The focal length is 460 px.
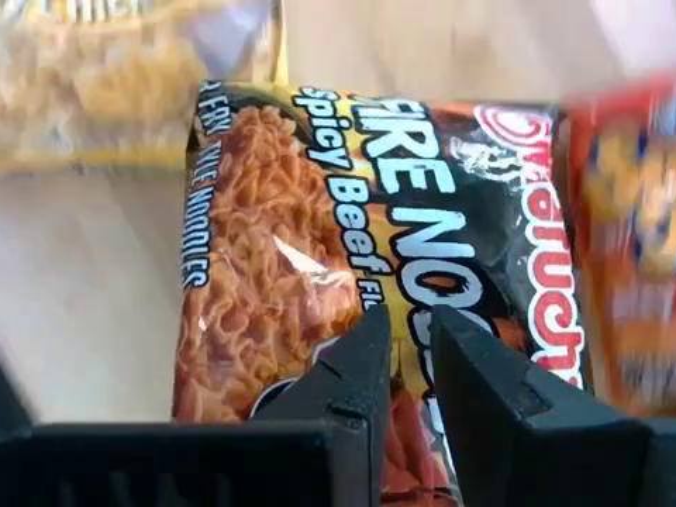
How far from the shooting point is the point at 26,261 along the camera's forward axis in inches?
7.54

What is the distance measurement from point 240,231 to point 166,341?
0.095m

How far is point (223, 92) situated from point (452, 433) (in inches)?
4.09

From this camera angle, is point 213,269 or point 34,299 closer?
point 213,269

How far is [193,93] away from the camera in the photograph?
15.9 cm

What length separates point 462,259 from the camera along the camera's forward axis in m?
0.114

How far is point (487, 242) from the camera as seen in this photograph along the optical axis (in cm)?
11.6

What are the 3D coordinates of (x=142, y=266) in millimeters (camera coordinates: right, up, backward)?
(-76, -5, -188)

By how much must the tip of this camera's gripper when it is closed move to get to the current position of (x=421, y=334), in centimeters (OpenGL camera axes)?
(0.0, 0.0, -0.1)

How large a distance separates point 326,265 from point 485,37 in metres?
0.122

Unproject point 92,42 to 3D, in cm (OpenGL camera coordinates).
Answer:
(-7.5, 6.4, -14.7)

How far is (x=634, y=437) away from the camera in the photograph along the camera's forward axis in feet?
0.123

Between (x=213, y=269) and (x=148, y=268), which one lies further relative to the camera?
(x=148, y=268)

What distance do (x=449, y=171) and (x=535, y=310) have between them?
43 millimetres

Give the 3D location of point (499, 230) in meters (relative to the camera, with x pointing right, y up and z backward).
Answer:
(0.042, 0.006, -0.117)

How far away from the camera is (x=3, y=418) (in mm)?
195

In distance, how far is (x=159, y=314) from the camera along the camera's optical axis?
0.619 ft

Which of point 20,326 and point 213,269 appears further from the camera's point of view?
point 20,326

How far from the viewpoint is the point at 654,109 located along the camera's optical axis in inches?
5.47

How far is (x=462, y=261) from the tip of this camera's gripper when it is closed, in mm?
22

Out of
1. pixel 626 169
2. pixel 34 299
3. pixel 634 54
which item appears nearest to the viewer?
pixel 626 169

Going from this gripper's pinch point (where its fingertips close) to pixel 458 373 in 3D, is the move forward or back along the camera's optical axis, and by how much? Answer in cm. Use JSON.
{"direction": "back", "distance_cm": 2.4}

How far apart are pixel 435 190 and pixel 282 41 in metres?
0.095

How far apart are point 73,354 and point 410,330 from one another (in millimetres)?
149

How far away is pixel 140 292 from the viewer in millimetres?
189

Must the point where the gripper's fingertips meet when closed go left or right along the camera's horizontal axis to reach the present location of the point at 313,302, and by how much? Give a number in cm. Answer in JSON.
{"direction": "left", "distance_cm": 2.5}

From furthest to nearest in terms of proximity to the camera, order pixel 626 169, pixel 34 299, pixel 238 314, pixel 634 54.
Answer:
pixel 34 299 → pixel 634 54 → pixel 626 169 → pixel 238 314
